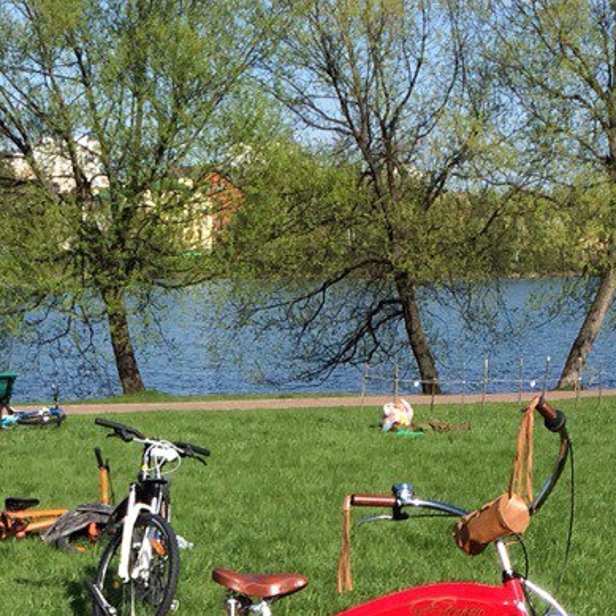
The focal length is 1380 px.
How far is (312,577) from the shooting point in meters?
8.84

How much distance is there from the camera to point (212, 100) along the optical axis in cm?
2748

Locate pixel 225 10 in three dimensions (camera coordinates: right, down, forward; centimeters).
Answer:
(-164, -573, 2777)

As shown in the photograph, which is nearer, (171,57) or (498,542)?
(498,542)

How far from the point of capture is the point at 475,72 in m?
32.0

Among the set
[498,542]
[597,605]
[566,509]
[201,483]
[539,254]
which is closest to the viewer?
[498,542]

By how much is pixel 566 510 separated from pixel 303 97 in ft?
70.6

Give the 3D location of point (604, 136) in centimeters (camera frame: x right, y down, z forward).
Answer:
(645, -367, 3191)

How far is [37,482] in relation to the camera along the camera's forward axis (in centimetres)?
1311

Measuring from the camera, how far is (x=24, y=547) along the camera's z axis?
963 centimetres

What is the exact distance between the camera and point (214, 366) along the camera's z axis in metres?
36.2

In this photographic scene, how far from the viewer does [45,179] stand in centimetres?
2790

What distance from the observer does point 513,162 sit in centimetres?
3091

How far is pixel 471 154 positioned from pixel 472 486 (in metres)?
18.6

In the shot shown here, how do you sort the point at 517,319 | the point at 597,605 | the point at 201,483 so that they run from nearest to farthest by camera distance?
the point at 597,605 → the point at 201,483 → the point at 517,319

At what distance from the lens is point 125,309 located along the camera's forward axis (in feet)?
93.0

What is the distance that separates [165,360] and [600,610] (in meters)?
33.4

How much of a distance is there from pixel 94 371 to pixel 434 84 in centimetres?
991

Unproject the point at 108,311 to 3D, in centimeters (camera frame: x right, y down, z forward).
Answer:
(-400, 5, 2766)

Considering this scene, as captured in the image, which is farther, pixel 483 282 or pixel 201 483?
pixel 483 282

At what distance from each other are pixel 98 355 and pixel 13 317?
4.62m

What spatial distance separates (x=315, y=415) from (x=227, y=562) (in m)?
11.2

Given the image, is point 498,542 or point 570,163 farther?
point 570,163
